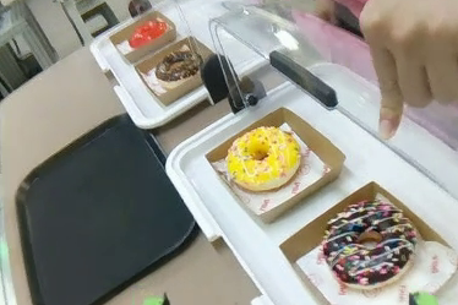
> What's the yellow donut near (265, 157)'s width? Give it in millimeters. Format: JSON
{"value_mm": 92}
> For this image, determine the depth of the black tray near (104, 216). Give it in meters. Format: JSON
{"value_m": 0.600}
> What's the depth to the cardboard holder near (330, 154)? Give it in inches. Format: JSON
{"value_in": 21.2}
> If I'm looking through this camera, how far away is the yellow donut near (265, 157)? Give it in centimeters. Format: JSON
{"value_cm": 57.4}
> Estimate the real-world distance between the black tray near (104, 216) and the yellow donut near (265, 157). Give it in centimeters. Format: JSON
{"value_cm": 24.6}
